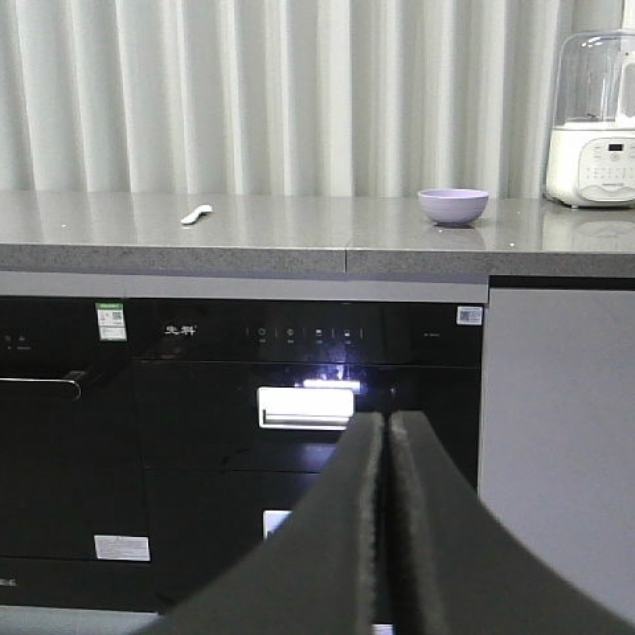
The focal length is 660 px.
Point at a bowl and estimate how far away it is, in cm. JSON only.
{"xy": [446, 205], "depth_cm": 118.4}
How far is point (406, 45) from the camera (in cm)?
153.6
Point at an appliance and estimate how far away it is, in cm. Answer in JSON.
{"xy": [602, 135], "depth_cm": 137.2}
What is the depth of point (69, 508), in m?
1.207
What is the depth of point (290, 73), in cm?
156.6
